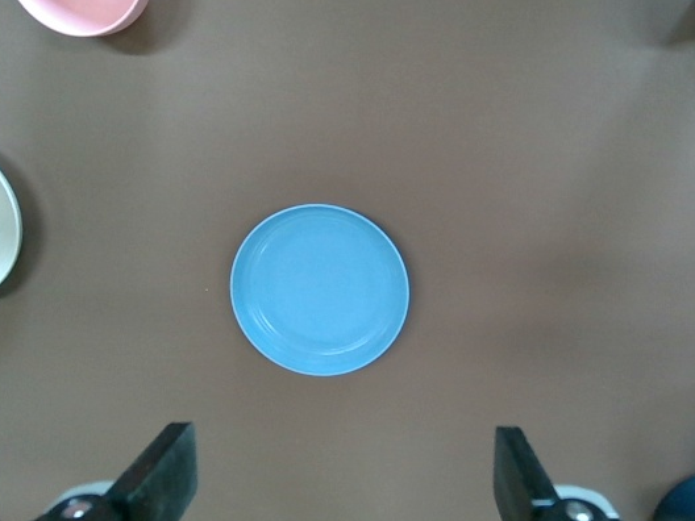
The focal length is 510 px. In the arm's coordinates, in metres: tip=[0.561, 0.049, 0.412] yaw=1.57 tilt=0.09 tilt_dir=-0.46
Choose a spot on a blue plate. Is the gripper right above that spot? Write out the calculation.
Blue plate: pixel (320, 287)
Spot straight below the gripper: (384, 236)
Offset right in the picture ≈ -0.074 m
Offset up in the picture ≈ -0.061 m
Picture right, in the arm's axes = (cos(yaw), sin(yaw)) = (cos(1.57), sin(1.57)) = (0.001, 1.000)
Picture up, in the arm's axes = (-sin(yaw), cos(yaw)) = (-1.000, 0.001)
Move = offset right × picture right + offset up × picture up = -0.074 × (0.001, 1.000) + (-0.061) × (-1.000, 0.001) = (0.061, -0.074) m
New position = tip + move = (0.561, 0.049) + (0.061, -0.074) = (0.622, -0.025) m
Length of the move = √(0.061² + (-0.074)²) = 0.096 m
Lined up (within 0.02 m)? 0.096 ≥ 0.02, so no
